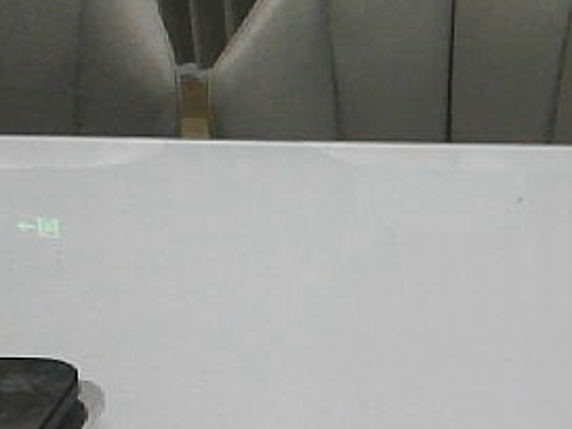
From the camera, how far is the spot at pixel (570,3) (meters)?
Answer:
1.069 meters
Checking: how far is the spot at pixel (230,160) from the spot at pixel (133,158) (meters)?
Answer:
0.077 meters
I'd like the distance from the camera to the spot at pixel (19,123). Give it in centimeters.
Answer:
123.0 centimeters
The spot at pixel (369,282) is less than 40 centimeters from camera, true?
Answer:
nope
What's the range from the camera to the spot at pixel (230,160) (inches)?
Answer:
33.6 inches
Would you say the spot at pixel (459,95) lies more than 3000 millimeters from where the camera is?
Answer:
nope
